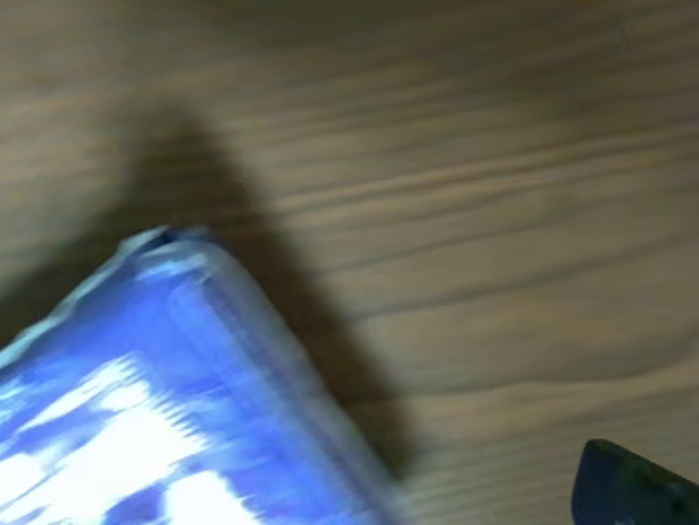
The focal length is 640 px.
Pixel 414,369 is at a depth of 8.1 inches.
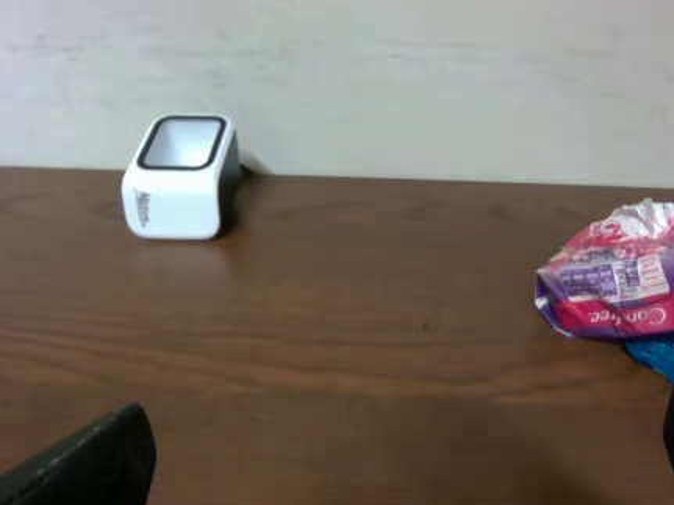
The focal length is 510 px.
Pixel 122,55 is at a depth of 23.0 inches.
